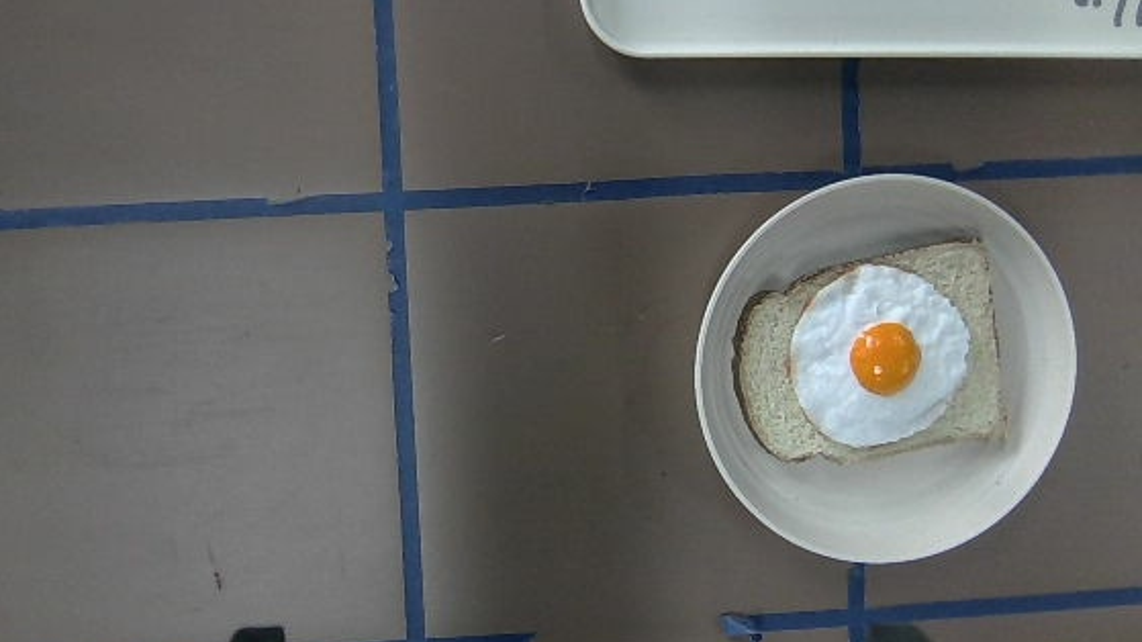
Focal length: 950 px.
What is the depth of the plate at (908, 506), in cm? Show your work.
True size ≈ 19.9 cm
Edges: (885, 174), (885, 561)
Size in the image = 561 - 174 = 387 px
Distance from the camera = focal length * true size / size in the image = 950 * 19.9 / 387 = 48.9 cm
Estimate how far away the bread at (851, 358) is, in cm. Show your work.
True size ≈ 13.5 cm
Edges: (737, 378), (995, 335)
Size in the image = sqrt((995 - 737)^2 + (378 - 335)^2) = 262 px
Distance from the camera = focal length * true size / size in the image = 950 * 13.5 / 262 = 49.0 cm
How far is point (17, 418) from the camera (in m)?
0.488
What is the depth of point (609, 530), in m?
0.508
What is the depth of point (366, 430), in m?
0.497
